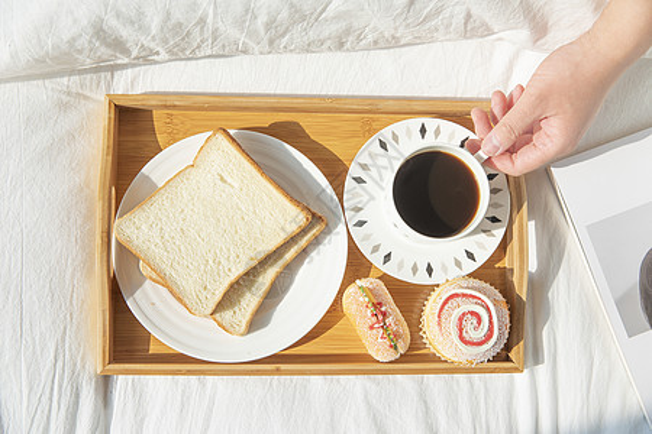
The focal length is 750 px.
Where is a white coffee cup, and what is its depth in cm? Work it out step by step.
Location: (477, 177)
Edge pixels: (396, 227), (486, 158)
Apparent span = √((486 - 396)² + (227 - 158)²) = 113 px
Actual span ≈ 9.7 cm
Depth = focal length × actual span / apparent span = 750 × 9.7 / 113 = 64.4 cm
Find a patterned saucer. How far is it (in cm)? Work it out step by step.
Location: (389, 235)
Edge pixels: (368, 141), (465, 274)
Apparent span = √((465 - 368)² + (274 - 141)²) = 165 px
Actual span ≈ 14.9 cm
Depth = focal length × actual span / apparent span = 750 × 14.9 / 165 = 67.7 cm
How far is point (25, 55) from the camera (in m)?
0.665
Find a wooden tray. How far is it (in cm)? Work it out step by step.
Location: (333, 156)
Edge pixels: (99, 185), (525, 287)
Apparent span = √((525 - 99)² + (287 - 185)²) = 438 px
Actual span ≈ 39.8 cm
Depth = focal length × actual span / apparent span = 750 × 39.8 / 438 = 68.2 cm
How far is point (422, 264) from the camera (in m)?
0.673
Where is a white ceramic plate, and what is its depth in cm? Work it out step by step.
Location: (289, 287)
Edge pixels: (155, 336), (329, 185)
Apparent span = √((329 - 155)² + (336 - 185)²) = 230 px
Actual span ≈ 20.5 cm
Depth = focal length × actual span / apparent span = 750 × 20.5 / 230 = 66.8 cm
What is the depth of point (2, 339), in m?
0.676
